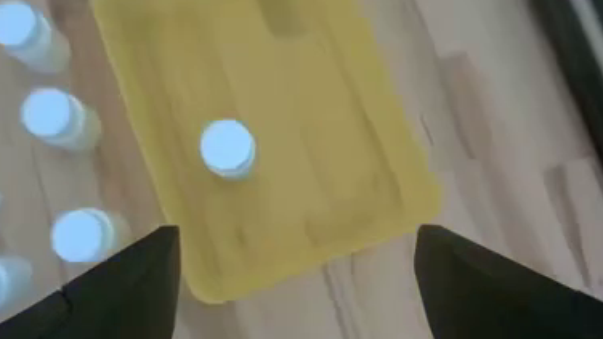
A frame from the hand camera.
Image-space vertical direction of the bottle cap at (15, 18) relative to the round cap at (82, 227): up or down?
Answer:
up
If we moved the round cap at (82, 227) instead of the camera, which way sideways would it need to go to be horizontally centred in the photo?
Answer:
right
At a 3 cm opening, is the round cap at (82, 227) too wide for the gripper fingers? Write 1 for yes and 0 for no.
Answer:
1
